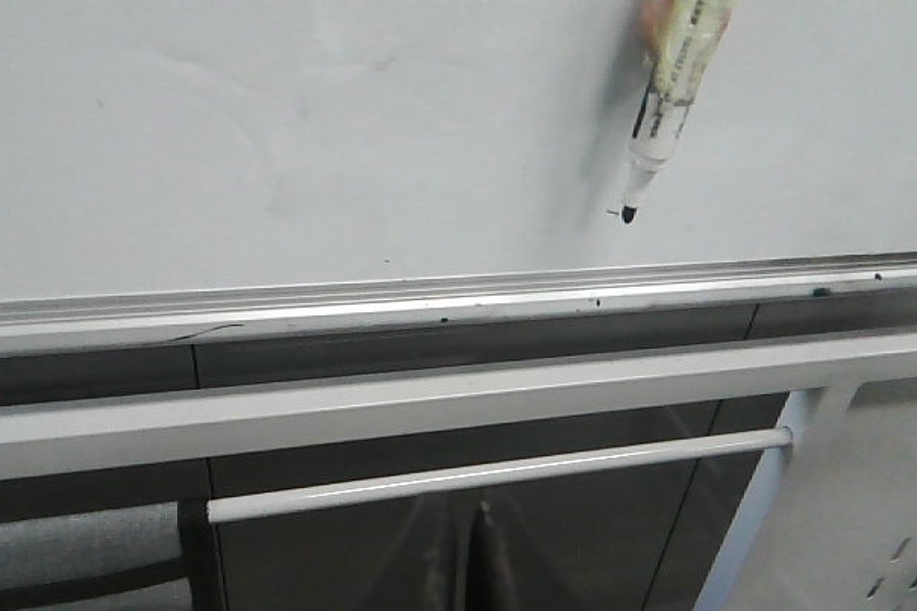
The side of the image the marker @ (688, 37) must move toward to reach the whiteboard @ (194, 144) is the left.
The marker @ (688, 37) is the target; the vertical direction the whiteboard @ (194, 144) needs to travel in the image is up.
